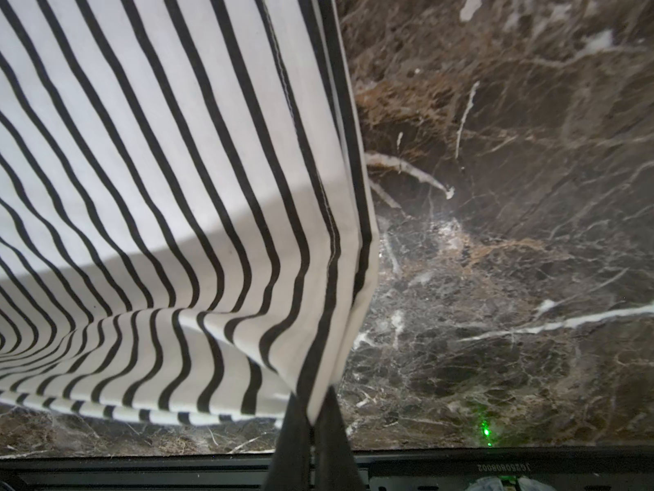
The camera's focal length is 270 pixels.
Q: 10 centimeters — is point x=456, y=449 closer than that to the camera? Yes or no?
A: no
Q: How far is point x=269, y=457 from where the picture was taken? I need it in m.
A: It's roughly 0.239 meters from the lens.
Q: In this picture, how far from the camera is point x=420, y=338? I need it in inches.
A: About 6.7 inches from the camera.
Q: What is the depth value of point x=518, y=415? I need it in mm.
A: About 191 millimeters from the camera.
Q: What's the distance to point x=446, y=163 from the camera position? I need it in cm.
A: Maybe 12.8 centimeters.
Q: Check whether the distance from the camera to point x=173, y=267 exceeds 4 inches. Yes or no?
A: yes
